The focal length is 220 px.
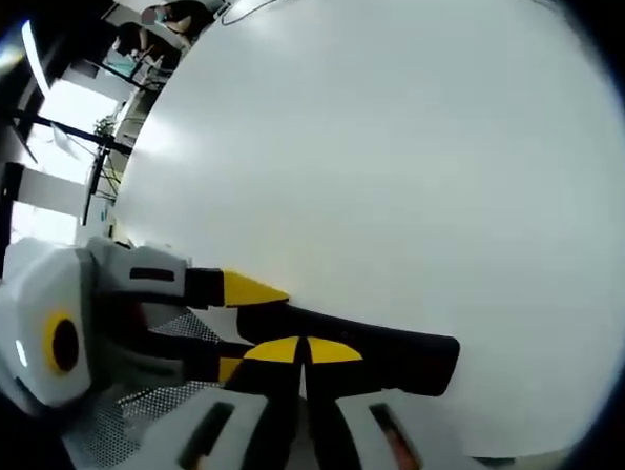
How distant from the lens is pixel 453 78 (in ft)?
0.394

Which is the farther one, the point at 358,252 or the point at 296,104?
the point at 296,104

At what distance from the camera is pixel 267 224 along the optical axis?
7.04 inches

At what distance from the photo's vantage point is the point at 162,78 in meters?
1.391

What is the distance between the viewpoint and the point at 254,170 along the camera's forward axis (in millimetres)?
197

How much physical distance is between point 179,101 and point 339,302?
1.703ft

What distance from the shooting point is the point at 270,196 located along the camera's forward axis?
0.182 meters

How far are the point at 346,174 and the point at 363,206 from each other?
2.8 centimetres

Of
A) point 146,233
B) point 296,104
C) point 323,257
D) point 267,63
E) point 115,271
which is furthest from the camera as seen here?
point 146,233

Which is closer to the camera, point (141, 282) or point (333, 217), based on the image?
point (141, 282)

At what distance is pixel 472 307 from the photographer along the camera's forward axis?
10.1cm

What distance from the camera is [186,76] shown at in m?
0.401

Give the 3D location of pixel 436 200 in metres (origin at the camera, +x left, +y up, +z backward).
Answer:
(-0.077, 0.022, -0.122)

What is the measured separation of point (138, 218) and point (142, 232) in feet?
0.190

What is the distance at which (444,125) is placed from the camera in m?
0.123

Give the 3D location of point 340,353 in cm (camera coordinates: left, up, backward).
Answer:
(-1.4, -5.5, -9.2)

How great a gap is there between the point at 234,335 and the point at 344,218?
134 mm

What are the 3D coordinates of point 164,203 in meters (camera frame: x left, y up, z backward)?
(0.227, 0.050, -0.285)

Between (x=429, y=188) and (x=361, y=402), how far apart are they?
123 millimetres

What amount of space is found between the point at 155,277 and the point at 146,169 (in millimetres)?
426

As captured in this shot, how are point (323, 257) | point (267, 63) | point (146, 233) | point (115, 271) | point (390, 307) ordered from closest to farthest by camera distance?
point (115, 271), point (390, 307), point (323, 257), point (267, 63), point (146, 233)

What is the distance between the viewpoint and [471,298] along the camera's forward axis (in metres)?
0.102

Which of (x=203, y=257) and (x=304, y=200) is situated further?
(x=203, y=257)
